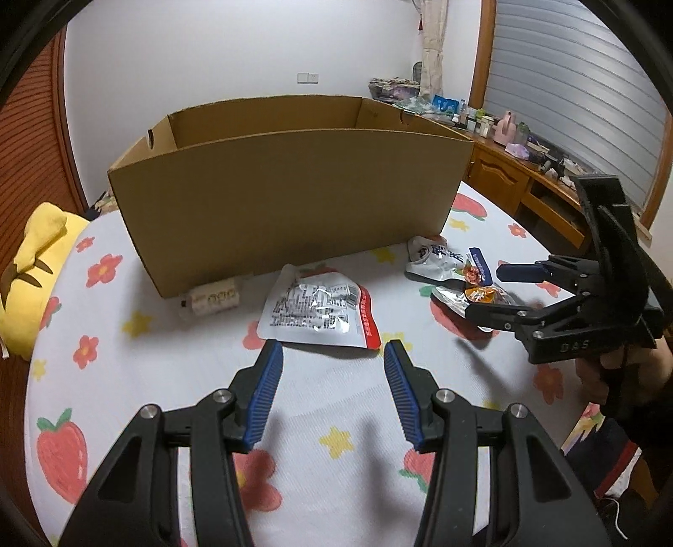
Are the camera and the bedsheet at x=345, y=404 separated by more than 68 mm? Yes.
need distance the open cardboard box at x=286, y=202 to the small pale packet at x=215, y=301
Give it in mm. roughly 92 mm
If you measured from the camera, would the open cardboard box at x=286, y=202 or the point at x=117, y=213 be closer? The open cardboard box at x=286, y=202 is the nearer one.
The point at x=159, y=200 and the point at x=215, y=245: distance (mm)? Close to 57 mm.
